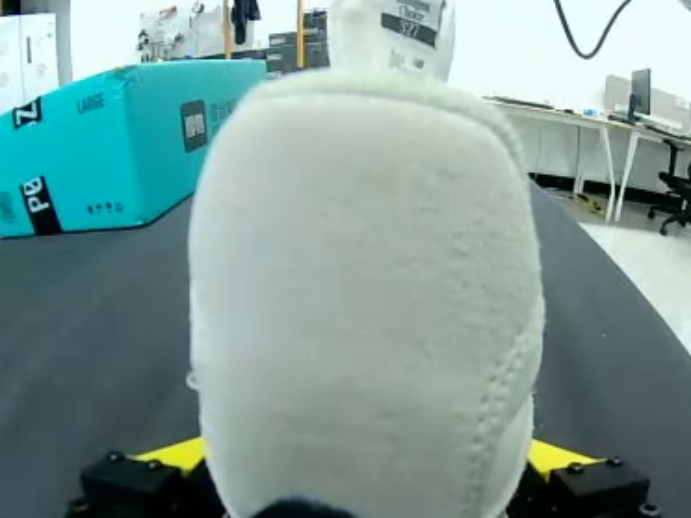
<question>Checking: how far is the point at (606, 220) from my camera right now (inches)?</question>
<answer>approximately 95.1 inches</answer>
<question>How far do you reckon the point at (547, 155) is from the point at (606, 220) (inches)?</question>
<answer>approximately 31.3 inches</answer>
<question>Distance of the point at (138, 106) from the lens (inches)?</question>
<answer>approximately 12.1 inches</answer>
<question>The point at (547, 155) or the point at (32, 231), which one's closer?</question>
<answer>the point at (32, 231)</answer>
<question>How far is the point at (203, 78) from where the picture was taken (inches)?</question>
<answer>approximately 16.6 inches</answer>
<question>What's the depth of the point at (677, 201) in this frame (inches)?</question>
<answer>approximately 98.7 inches</answer>
